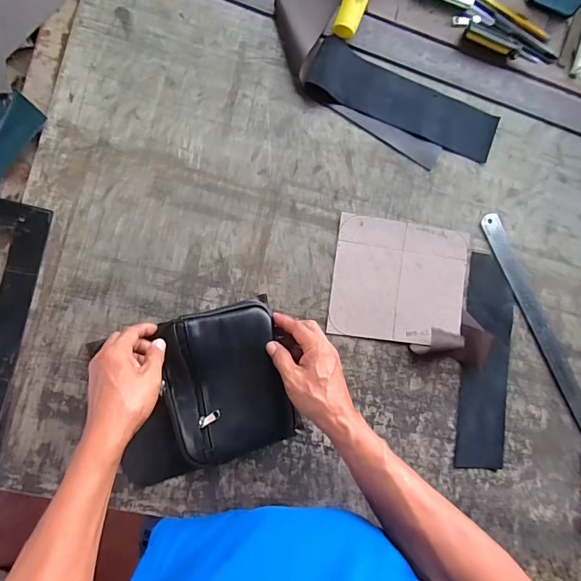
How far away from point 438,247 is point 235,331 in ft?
1.016

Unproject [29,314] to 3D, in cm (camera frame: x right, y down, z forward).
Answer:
(-31.5, 2.8, 48.0)

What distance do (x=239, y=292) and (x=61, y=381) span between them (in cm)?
24.1

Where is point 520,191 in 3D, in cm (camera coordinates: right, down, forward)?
(33.9, -14.6, 58.6)

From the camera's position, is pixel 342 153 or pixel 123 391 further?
pixel 342 153

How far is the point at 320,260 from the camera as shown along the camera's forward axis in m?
0.535

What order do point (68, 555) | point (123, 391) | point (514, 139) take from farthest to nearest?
1. point (514, 139)
2. point (123, 391)
3. point (68, 555)

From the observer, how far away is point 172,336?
0.476 metres

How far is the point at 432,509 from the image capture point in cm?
36.3

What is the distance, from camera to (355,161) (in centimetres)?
54.6

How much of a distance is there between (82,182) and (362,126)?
0.375 metres

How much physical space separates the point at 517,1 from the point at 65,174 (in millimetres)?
678

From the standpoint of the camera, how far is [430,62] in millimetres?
551

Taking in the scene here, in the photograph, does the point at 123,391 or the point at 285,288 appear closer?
the point at 123,391

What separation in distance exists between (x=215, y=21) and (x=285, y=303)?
0.383 metres

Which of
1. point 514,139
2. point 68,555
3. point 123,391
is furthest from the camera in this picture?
point 514,139

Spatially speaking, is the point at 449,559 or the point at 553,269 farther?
the point at 553,269

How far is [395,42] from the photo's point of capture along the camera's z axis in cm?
54.8

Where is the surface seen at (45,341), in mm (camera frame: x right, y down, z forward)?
(-297, 62, 481)

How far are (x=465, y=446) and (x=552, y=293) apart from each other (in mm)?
262

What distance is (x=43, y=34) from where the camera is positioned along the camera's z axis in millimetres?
499

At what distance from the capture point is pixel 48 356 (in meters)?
0.483

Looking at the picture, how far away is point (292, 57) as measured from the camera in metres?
0.528
